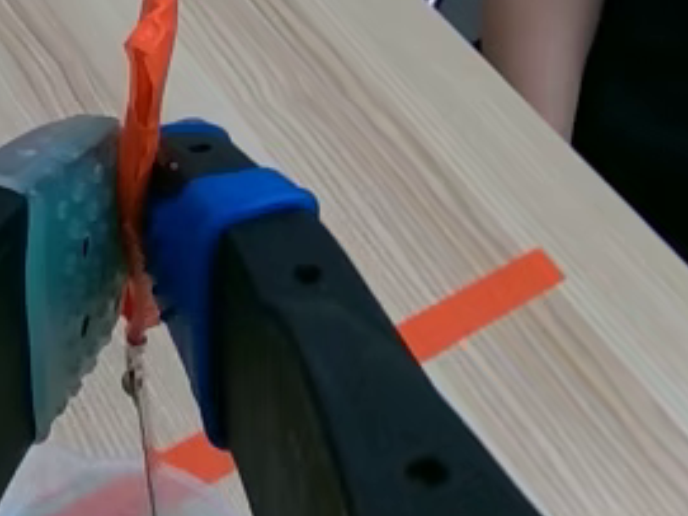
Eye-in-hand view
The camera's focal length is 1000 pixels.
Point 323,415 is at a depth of 74 millimeters.
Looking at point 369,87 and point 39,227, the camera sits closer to point 39,227.
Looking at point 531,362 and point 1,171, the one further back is point 531,362.
